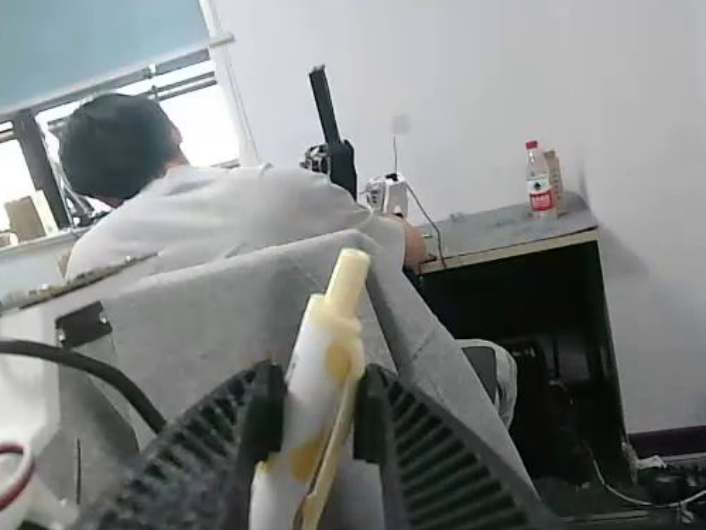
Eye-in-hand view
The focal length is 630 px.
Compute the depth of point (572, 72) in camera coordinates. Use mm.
1687 millimetres
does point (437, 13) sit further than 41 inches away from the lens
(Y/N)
Y
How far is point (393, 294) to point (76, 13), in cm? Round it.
196 centimetres
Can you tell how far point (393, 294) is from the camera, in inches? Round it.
24 inches
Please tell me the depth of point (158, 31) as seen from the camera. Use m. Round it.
2.05 metres
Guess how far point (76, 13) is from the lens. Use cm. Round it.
211 centimetres
